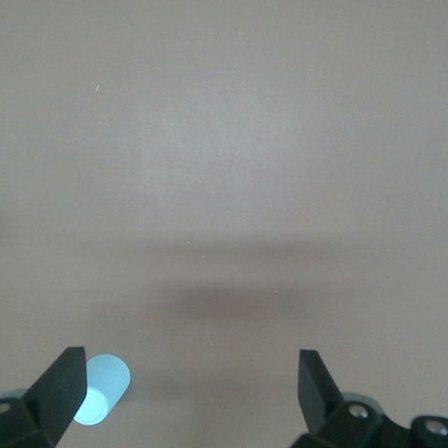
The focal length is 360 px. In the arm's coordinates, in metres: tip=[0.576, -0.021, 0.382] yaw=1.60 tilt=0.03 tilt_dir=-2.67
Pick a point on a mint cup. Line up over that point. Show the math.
Mint cup: pixel (108, 373)
Going straight down, the gripper lands at: (213, 242)
Offset right in the picture ≈ -0.157 m
Offset up in the picture ≈ -0.187 m
Picture right, in the arm's axes = (cos(yaw), sin(yaw)) = (cos(1.60), sin(1.60)) = (-0.029, 1.000)
Picture up, in the arm's axes = (-sin(yaw), cos(yaw)) = (-1.000, -0.029)
Move = offset right × picture right + offset up × picture up = -0.157 × (-0.029, 1.000) + (-0.187) × (-1.000, -0.029) = (0.192, -0.152) m
New position = tip + move = (0.576, -0.021) + (0.192, -0.152) = (0.768, -0.173) m
Distance to move = √(0.192² + (-0.152)²) = 0.245 m
Lined up before the move (within 0.02 m)? 0.245 ≥ 0.02, so no
